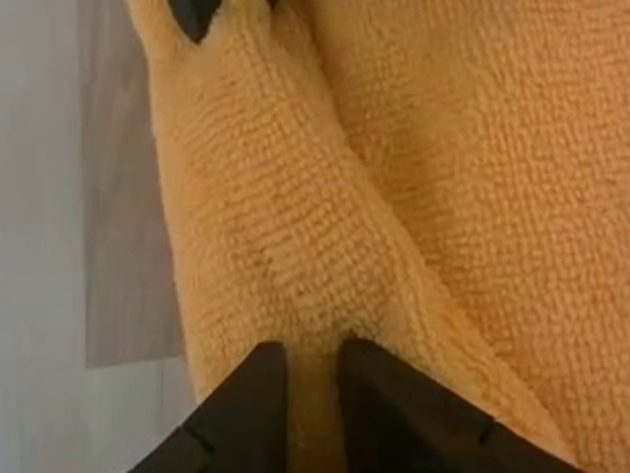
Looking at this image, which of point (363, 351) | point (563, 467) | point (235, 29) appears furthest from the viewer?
point (235, 29)

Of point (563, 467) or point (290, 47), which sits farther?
point (290, 47)

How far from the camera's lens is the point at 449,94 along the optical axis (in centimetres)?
12.7

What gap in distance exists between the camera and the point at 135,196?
12.7 centimetres

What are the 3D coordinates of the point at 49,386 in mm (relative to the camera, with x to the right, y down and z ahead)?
(-50, 28, 119)

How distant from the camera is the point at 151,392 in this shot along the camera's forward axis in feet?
0.380

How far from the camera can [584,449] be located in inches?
4.26

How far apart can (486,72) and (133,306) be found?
0.079 m

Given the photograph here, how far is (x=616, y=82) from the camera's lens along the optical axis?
124mm

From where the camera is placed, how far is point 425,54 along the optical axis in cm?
13.0

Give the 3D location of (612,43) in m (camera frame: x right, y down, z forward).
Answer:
(0.054, -0.035, 0.126)

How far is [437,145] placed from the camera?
0.124 metres

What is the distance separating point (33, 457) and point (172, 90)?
2.87 inches

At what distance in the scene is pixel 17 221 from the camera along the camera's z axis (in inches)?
5.11

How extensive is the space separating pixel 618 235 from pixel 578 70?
0.031 metres

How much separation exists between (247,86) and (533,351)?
0.067m

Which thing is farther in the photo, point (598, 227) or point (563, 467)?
point (598, 227)

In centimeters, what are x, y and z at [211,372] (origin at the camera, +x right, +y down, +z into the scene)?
(-1.8, 2.3, 11.0)

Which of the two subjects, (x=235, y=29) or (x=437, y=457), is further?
(x=235, y=29)

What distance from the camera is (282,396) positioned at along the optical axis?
8.2cm

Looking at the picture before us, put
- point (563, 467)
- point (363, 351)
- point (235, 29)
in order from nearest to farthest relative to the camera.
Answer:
1. point (563, 467)
2. point (363, 351)
3. point (235, 29)

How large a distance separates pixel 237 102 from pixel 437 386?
2.44 inches
